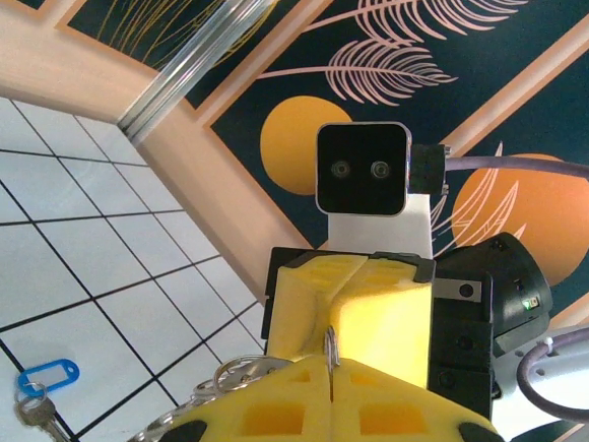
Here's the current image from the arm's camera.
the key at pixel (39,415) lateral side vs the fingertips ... left
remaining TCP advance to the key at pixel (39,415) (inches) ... 5.0
